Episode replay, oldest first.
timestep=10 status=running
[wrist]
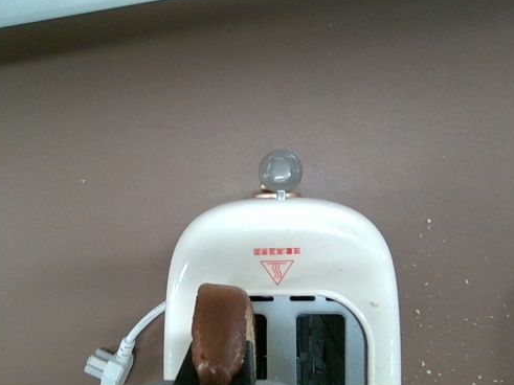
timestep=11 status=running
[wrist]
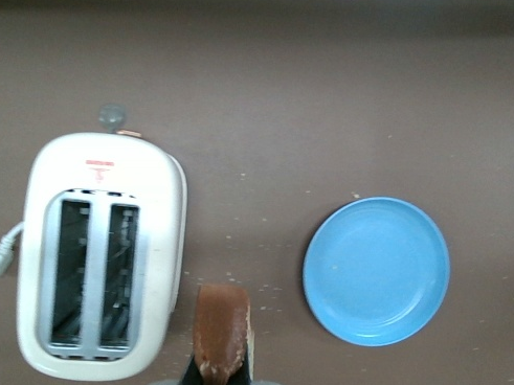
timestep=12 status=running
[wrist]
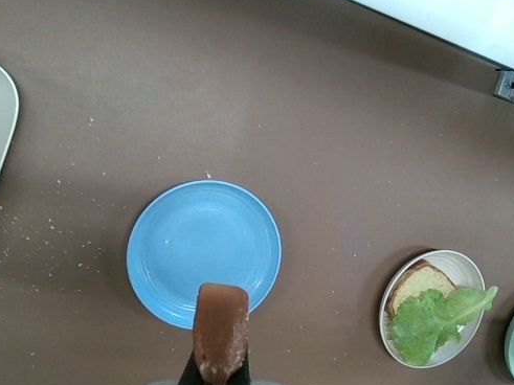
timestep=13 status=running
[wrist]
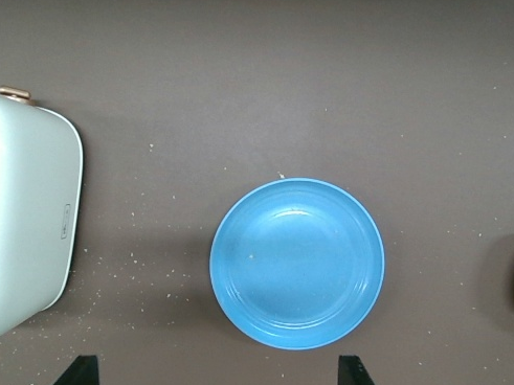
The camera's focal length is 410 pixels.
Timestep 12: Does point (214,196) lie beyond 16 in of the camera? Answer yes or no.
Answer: Yes
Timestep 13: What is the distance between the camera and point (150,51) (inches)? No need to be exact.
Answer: The camera is 18 in from point (150,51).
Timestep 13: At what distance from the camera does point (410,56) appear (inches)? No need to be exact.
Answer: Roughly 19 in.
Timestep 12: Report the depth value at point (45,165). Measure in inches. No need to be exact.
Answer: I'd say 18 in.
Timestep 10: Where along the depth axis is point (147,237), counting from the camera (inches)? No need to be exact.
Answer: Somewhere near 15 in.
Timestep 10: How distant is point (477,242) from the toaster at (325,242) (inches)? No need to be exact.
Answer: It's about 9 in.
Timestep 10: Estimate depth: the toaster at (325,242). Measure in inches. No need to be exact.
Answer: Approximately 8 in.
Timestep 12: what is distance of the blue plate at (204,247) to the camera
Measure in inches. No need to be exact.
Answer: Roughly 21 in.
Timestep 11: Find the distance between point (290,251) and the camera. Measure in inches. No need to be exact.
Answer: 21 in or so.
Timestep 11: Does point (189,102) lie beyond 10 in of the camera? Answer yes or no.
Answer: Yes
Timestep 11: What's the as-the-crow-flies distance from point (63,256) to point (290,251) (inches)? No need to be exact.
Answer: Roughly 11 in in a straight line.
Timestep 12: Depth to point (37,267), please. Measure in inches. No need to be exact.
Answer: I'd say 19 in.
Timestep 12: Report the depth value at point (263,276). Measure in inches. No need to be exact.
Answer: It's about 22 in away.
